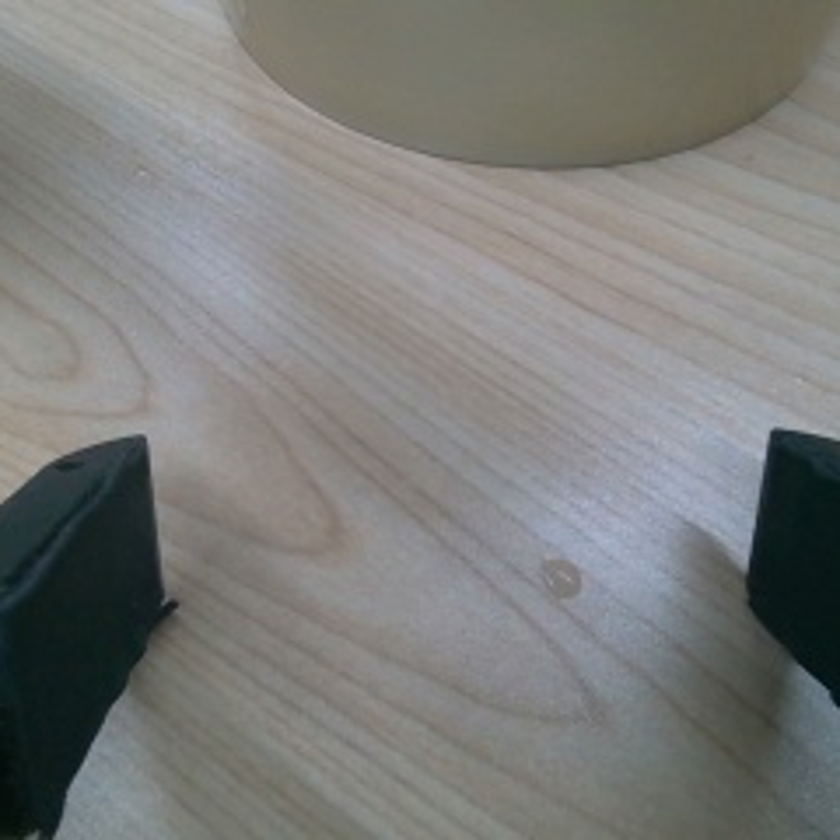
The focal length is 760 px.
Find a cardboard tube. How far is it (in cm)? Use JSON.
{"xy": [519, 82], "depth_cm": 12.4}
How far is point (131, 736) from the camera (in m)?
0.092
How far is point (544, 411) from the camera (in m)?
0.115
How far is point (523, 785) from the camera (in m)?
0.090
